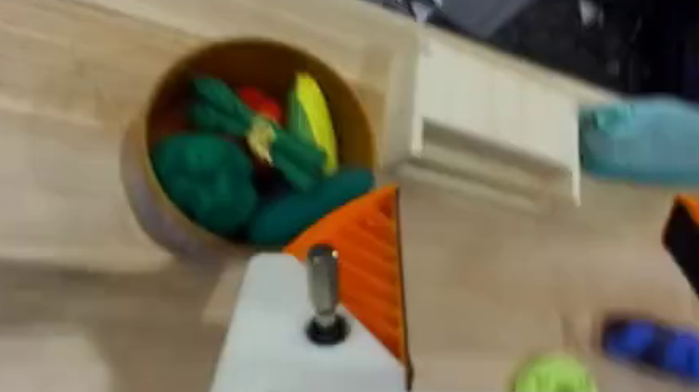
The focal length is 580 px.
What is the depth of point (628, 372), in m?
0.575
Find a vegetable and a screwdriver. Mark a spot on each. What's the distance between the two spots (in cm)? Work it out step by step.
Vegetable: pixel (206, 177), depth ≈ 31.6 cm
Screwdriver: pixel (674, 353), depth ≈ 56.2 cm
Gap in the image plane ≈ 40.8 cm
Depth gap = 56.2 − 31.6 = 24.6 cm
Total distance = √(gap in the image plane² + depth gap²) = √(40.8² + 24.6²) = 47.6 cm
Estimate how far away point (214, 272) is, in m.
0.395
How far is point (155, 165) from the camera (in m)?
0.320
